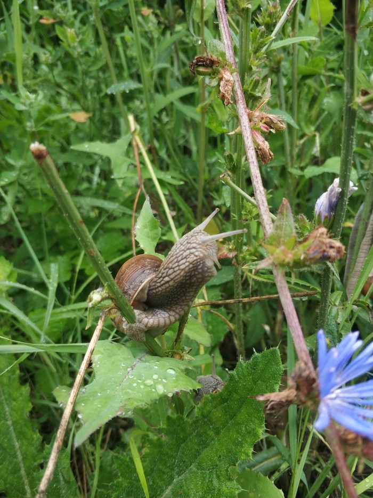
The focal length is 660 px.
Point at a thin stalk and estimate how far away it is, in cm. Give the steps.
Position in the image: (239, 178)
Opposite edges: (239, 356), (244, 7)
Span in the image = sqrt((244 - 239)^2 + (356 - 7)^2) = 349 px
Physical span: about 20.6 cm
Distance = focal length * physical span / span in the image = 660 * 20.6 / 349 = 39.0 cm
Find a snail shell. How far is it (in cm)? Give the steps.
Position in the image: (137, 278)
Opposite edges: (129, 303), (146, 254)
Span in the image = sqrt((146 - 129)^2 + (303 - 254)^2) = 52 px
Physical span: about 2.9 cm
Distance = focal length * physical span / span in the image = 660 * 2.9 / 52 = 36.8 cm
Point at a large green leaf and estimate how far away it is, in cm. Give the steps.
Position in the image: (124, 383)
Opposite edges: (58, 400), (186, 362)
Span in the image = sqrt((186 - 58)^2 + (400 - 362)^2) = 134 px
Physical span: about 6.5 cm
Distance = focal length * physical span / span in the image = 660 * 6.5 / 134 = 32.0 cm
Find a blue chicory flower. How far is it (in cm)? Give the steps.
Position in the image: (330, 201)
Opposite edges: (316, 219), (350, 181)
Span in the image = sqrt((350 - 316)^2 + (219 - 181)^2) = 51 px
Physical span: about 2.5 cm
Distance = focal length * physical span / span in the image = 660 * 2.5 / 51 = 32.4 cm
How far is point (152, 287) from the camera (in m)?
0.37
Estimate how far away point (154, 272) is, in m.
0.37
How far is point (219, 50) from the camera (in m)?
0.35
